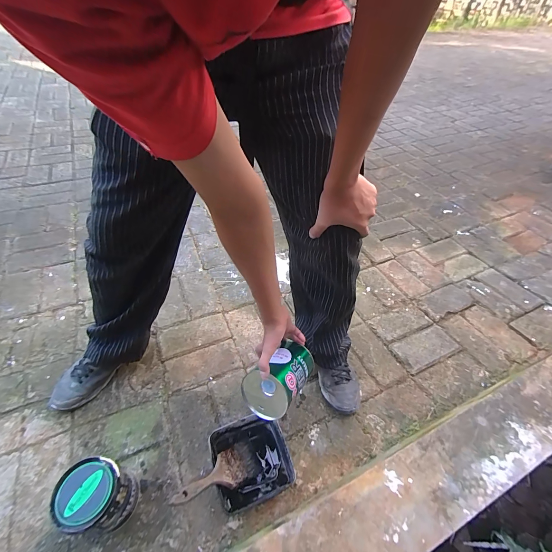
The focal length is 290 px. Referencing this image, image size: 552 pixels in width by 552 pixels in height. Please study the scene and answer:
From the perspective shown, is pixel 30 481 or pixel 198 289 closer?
pixel 30 481

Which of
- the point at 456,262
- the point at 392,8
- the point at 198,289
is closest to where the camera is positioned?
the point at 392,8

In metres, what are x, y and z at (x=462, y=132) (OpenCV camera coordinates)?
(1.422, -1.092, 2.200)

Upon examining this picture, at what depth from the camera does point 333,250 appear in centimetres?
51.4

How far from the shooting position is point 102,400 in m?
0.73

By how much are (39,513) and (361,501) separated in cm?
62.7

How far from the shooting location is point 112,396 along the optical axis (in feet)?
2.44

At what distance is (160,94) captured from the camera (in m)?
0.19

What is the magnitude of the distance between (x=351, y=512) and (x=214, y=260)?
87.2 centimetres

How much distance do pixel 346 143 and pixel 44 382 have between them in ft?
3.02

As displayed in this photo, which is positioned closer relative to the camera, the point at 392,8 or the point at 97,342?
the point at 392,8

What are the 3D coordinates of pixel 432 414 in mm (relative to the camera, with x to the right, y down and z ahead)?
(404, 358, 746)

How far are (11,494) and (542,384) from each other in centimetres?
115.9

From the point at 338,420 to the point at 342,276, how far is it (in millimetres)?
403

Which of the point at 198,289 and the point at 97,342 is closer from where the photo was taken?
the point at 97,342

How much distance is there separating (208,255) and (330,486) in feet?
2.77

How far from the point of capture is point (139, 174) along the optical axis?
0.45 m

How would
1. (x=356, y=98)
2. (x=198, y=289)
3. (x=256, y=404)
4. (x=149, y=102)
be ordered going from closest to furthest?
1. (x=149, y=102)
2. (x=356, y=98)
3. (x=256, y=404)
4. (x=198, y=289)

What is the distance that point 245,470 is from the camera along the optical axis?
61.8 cm

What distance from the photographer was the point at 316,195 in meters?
0.47

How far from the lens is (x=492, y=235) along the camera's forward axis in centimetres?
132.3

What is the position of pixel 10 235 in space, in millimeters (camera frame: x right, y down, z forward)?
(-1062, -163, 1155)

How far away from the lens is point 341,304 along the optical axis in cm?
63.6
